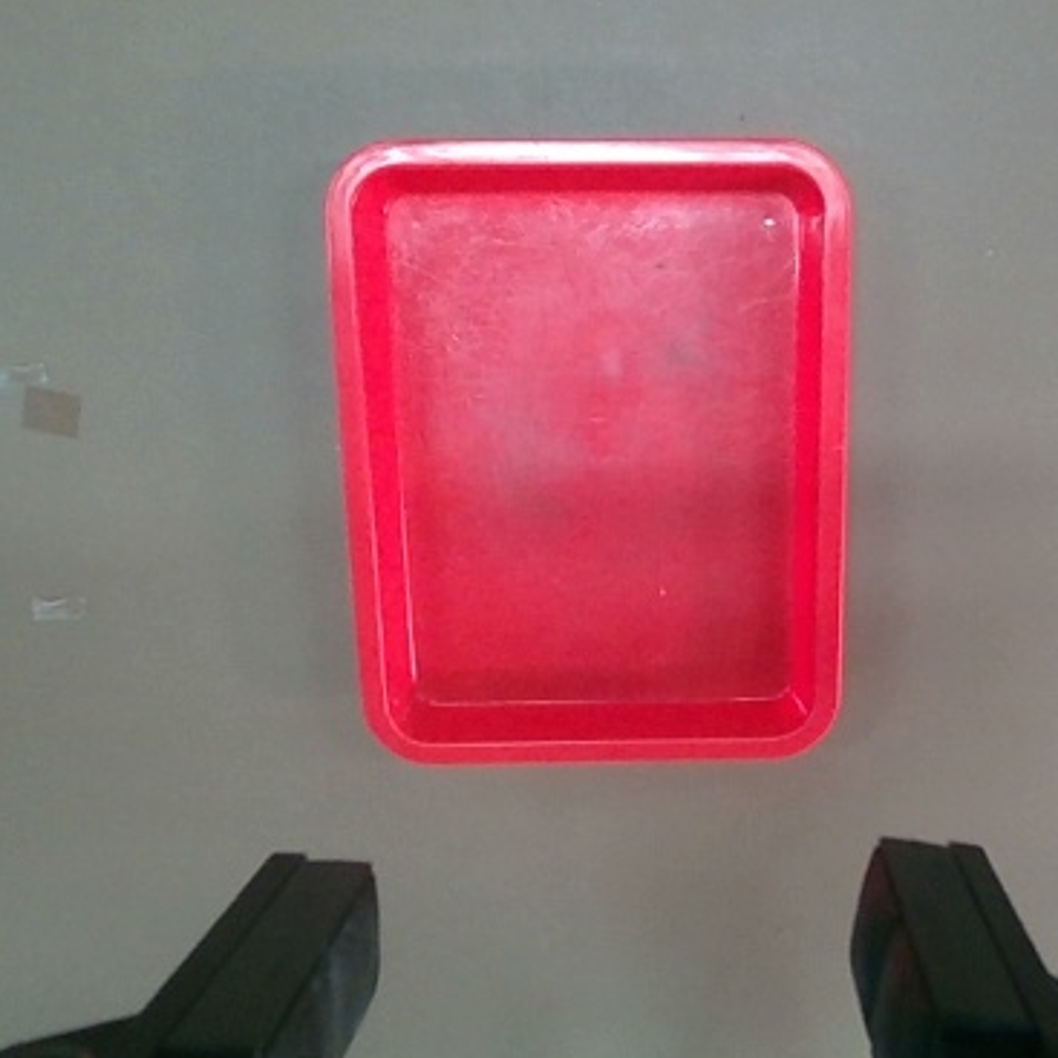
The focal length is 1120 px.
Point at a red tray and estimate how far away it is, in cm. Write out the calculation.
Pixel: (595, 332)
Edge pixels: (588, 145), (588, 759)
Size in the image = 759 - 145 = 614 px
Actual size ≈ 32.8 cm
Distance from the camera = focal length · actual size / size in the image = 1120 · 32.8 / 614 = 59.8 cm
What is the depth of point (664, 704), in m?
0.645
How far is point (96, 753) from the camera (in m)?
0.646
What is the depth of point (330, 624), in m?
0.632
